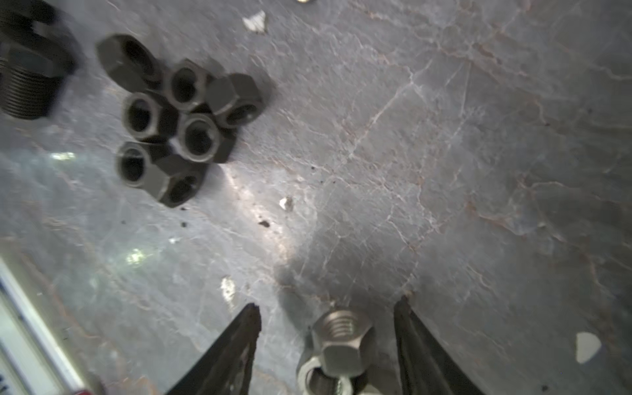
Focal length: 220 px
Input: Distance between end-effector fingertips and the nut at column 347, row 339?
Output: 1.4 cm.
